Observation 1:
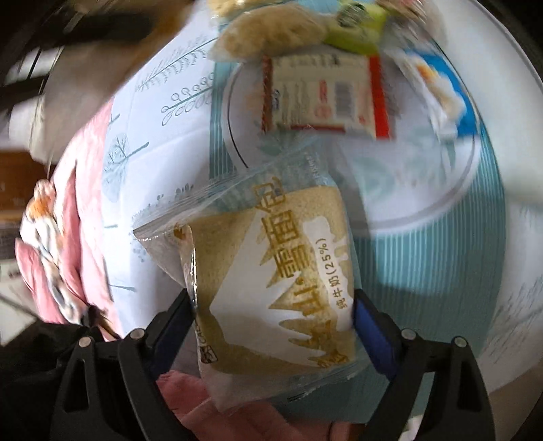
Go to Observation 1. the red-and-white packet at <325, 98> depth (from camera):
11cm
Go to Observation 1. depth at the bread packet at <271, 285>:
10cm
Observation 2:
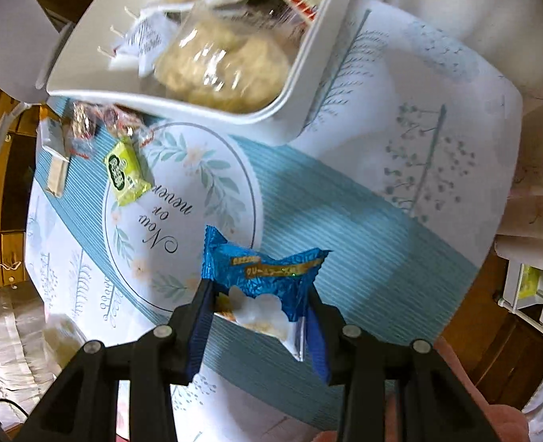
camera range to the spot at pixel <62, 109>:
26cm
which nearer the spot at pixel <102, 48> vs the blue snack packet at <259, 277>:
The blue snack packet at <259, 277>
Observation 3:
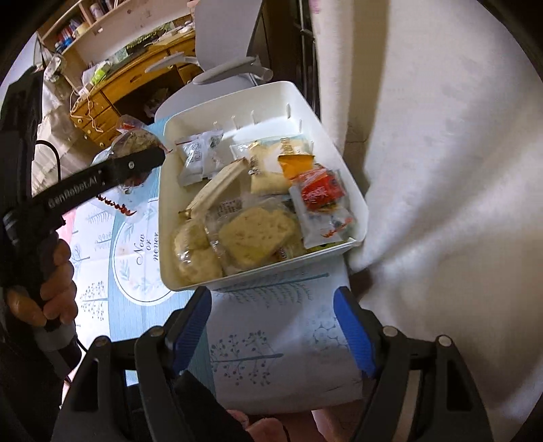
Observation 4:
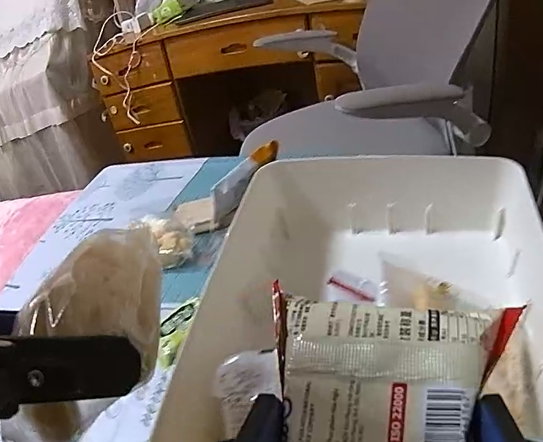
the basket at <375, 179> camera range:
40cm
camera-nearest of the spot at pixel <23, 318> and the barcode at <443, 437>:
The barcode at <443, 437>
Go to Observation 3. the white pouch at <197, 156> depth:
29cm
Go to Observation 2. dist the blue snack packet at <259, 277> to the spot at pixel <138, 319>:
20cm
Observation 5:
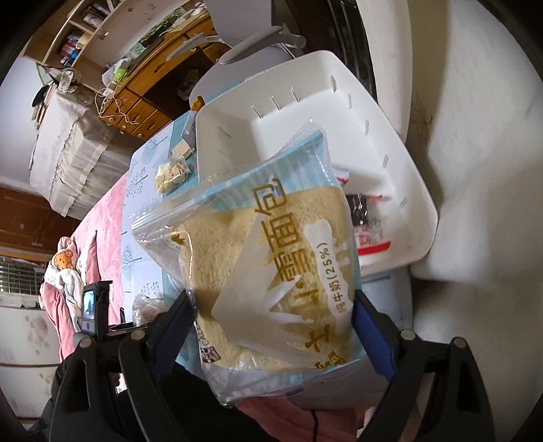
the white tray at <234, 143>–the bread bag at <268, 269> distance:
32cm
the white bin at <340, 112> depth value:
29cm
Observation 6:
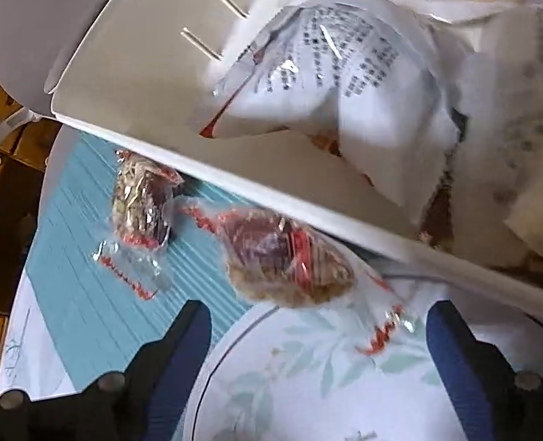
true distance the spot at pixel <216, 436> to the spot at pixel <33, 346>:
23cm
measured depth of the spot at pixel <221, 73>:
22cm
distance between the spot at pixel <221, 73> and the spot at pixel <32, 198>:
149cm
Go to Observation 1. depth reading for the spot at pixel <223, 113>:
15cm
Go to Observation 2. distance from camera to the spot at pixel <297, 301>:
10cm
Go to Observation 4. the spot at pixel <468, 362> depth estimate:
10cm
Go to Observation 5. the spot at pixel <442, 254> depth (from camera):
13cm
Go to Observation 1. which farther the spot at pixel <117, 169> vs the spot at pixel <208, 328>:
The spot at pixel <117, 169>
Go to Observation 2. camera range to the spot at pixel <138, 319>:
22cm
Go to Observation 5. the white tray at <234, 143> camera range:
35cm
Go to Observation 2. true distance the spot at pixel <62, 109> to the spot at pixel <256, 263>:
43cm
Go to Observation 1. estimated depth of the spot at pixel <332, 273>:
10cm
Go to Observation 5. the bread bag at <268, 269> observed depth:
10cm
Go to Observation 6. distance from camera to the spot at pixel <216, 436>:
15cm
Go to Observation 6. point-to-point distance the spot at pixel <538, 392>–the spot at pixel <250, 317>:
12cm
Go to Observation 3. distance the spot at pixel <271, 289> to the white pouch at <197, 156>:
22cm
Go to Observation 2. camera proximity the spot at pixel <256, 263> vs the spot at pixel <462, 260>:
The spot at pixel <256, 263>
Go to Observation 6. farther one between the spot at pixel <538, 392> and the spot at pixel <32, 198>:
The spot at pixel <32, 198>
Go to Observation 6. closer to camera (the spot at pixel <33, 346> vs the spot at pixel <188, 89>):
The spot at pixel <188, 89>
